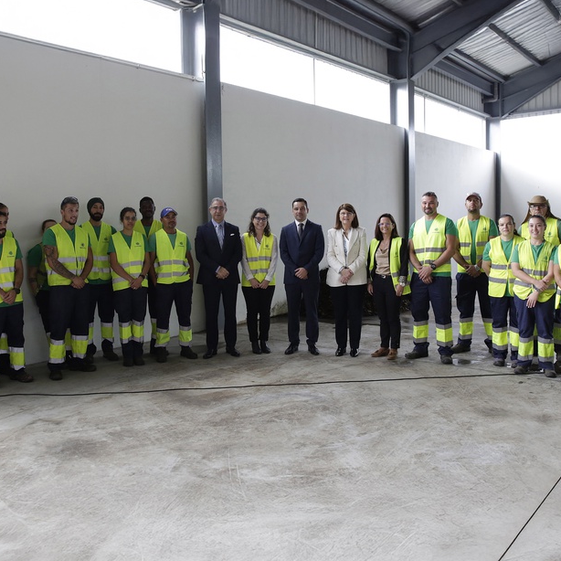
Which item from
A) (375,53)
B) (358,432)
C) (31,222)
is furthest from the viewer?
(375,53)

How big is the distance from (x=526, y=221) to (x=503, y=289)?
75 centimetres

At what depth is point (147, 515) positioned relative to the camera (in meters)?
2.61

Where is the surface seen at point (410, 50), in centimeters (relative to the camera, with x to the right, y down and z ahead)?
(238, -420, 1015)

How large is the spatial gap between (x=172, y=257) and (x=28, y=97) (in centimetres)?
197

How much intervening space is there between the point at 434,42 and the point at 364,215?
332 centimetres

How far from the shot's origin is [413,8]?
9.38 metres

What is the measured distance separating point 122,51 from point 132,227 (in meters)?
2.17

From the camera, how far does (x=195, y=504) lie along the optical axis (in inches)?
107

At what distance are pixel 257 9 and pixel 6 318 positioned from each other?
518 centimetres

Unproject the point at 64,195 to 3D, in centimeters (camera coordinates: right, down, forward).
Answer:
(-212, -83, 551)

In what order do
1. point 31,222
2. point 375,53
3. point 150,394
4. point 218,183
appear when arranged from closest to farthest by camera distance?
point 150,394 → point 31,222 → point 218,183 → point 375,53

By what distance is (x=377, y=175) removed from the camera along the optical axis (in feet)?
33.3

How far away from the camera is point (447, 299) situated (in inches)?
212

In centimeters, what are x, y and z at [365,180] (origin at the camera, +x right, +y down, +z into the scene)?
(148, -176, 981)

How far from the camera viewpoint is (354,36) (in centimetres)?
931

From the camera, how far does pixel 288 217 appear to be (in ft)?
26.9

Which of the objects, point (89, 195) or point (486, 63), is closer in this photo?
point (89, 195)

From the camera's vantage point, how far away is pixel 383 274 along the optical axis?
17.8 feet

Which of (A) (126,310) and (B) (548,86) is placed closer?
(A) (126,310)

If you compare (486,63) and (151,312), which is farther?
(486,63)

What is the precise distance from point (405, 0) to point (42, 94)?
6.35 meters

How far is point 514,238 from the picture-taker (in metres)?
5.11
